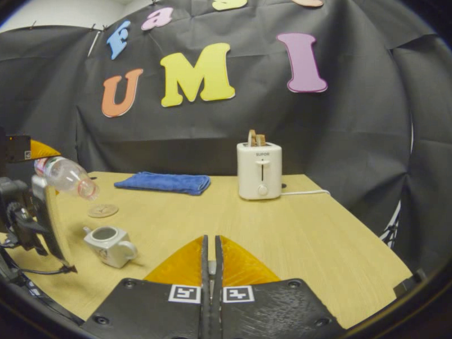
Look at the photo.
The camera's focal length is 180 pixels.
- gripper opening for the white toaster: 11.5 cm
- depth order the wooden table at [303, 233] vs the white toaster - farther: The white toaster
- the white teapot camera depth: 18.3 cm
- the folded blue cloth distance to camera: 59.7 cm
